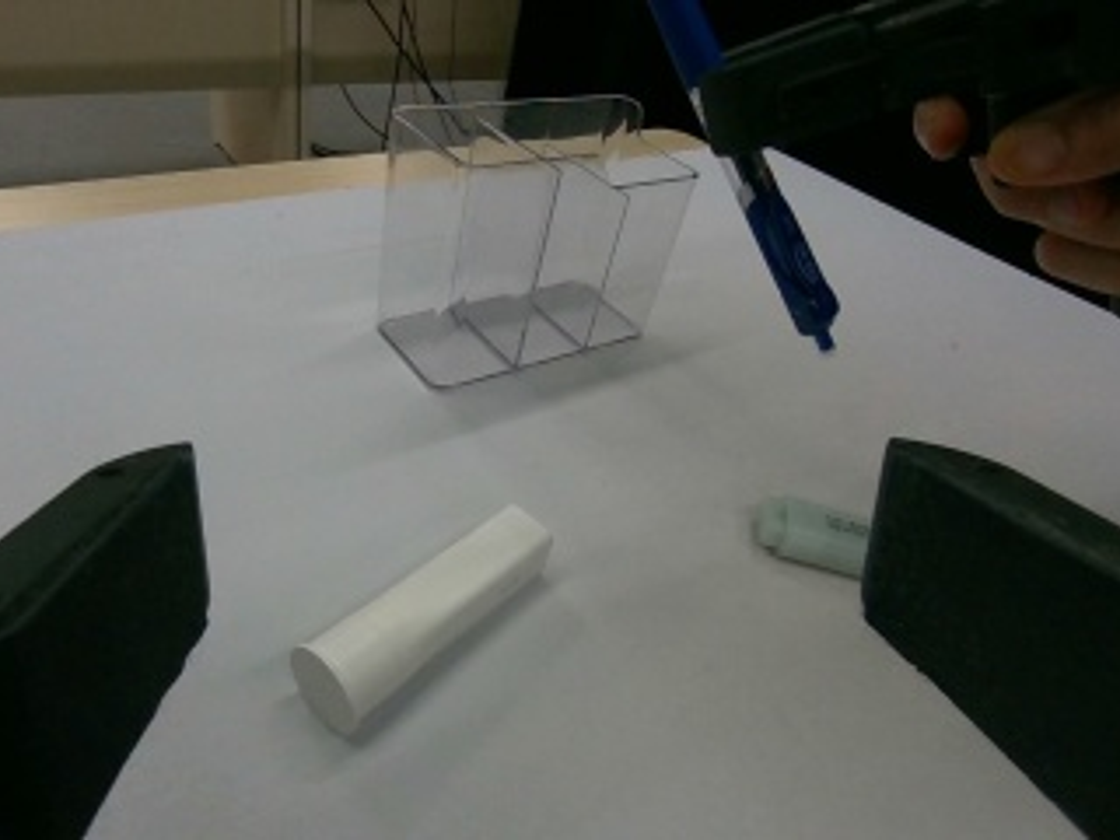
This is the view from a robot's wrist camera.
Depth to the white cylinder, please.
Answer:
215 mm.
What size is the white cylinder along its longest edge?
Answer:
90 mm.
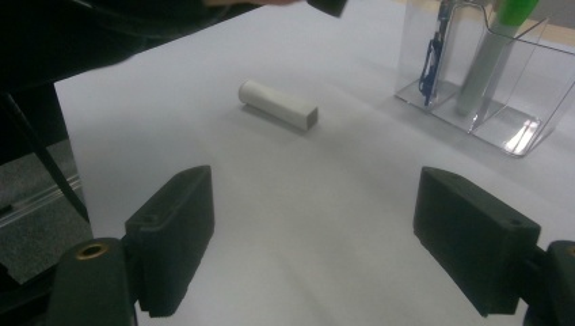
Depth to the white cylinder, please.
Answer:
286 mm.
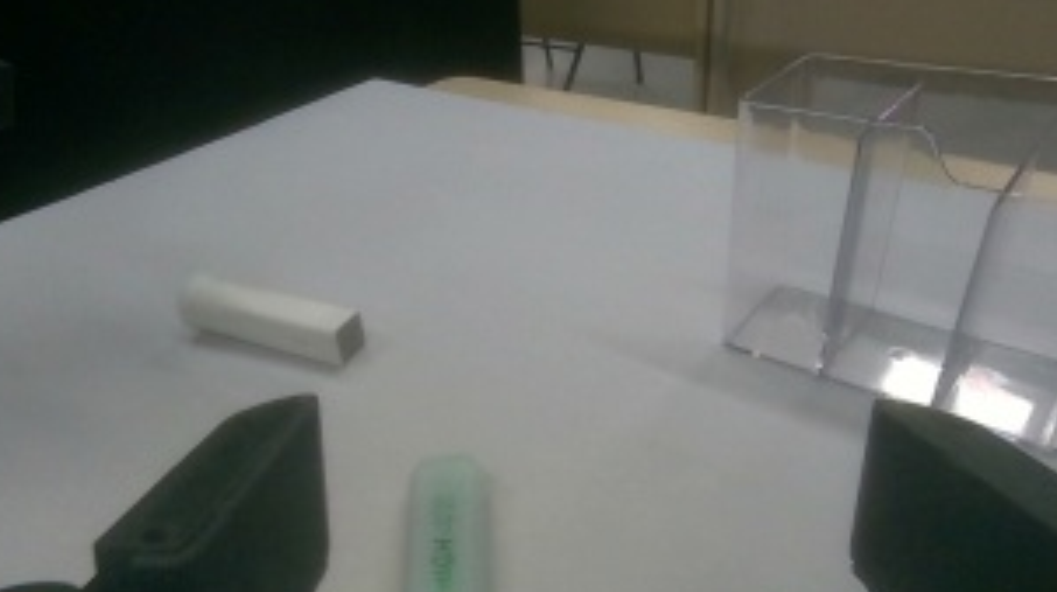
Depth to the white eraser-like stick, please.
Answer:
330 mm.
